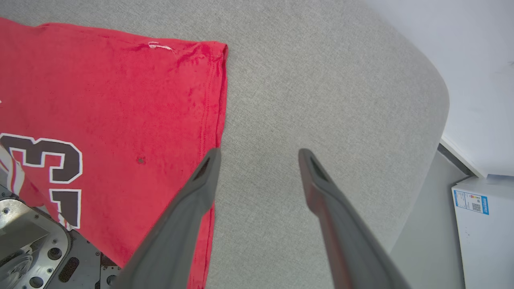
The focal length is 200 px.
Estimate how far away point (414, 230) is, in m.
0.731
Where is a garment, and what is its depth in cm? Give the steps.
Location: (113, 97)
Endpoints: (91, 242), (116, 31)
Span in pixels = sqrt((116 - 91)^2 + (242 - 31)^2) = 212 px
Real span ≈ 24.2 cm
Depth = focal length * real span / span in pixels = 200 * 24.2 / 212 = 22.8 cm
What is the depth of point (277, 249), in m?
0.266
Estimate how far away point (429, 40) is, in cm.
43.3
